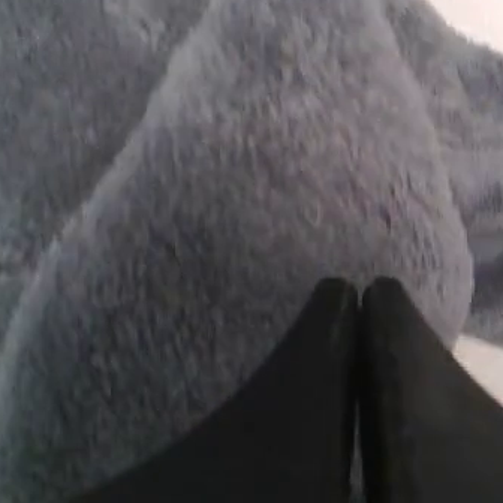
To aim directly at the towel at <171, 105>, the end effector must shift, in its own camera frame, up.
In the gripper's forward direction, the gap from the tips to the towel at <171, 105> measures 3.3 cm.
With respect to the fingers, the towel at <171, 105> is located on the left.
